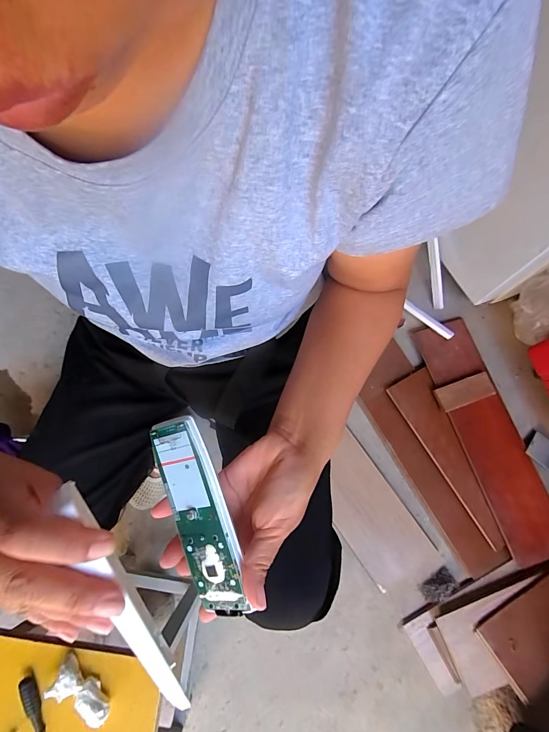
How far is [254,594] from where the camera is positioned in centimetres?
23.2

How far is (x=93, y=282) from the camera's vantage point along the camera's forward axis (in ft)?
0.824

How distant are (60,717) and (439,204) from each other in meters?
0.640

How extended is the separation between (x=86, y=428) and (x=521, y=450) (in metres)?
0.982

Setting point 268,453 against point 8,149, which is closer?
point 8,149

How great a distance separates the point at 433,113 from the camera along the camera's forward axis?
6.53 inches

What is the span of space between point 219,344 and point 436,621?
33.22 inches

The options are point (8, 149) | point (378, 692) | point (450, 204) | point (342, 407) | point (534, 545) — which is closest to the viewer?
point (8, 149)

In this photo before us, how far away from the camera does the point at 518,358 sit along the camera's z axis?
38.21 inches

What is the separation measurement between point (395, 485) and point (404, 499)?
39 millimetres

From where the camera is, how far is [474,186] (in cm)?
22.3

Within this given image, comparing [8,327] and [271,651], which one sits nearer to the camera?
[271,651]

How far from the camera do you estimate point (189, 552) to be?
0.257 m

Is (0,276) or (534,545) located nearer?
(534,545)

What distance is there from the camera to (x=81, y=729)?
1.172 feet

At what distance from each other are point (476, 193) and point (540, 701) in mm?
1132

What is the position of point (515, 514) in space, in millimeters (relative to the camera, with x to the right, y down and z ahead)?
(607, 384, 886)

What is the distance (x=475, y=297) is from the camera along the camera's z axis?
0.895 m

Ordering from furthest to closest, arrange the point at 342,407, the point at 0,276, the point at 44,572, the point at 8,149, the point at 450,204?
the point at 0,276
the point at 342,407
the point at 450,204
the point at 8,149
the point at 44,572

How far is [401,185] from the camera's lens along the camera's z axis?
0.659 ft

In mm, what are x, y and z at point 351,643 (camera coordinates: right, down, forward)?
(176, 653, 760)

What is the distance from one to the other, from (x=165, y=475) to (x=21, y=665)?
1.210 feet

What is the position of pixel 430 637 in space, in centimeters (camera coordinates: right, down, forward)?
(35.4, 62.6, 75.8)
